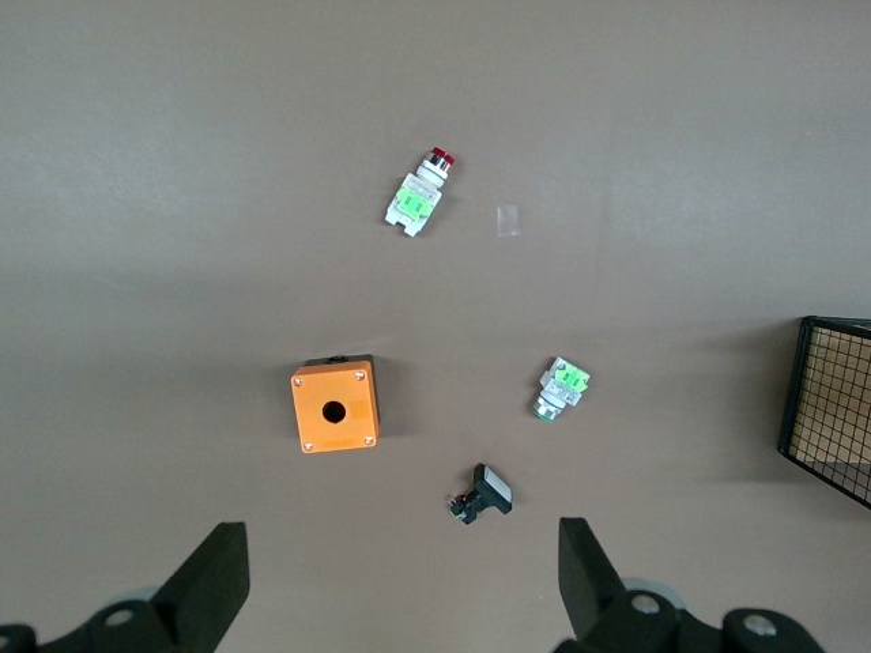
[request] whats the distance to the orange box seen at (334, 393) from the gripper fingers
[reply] 33.7 centimetres
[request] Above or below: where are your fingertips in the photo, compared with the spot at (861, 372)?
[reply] below
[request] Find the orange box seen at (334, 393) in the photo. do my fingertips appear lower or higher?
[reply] lower
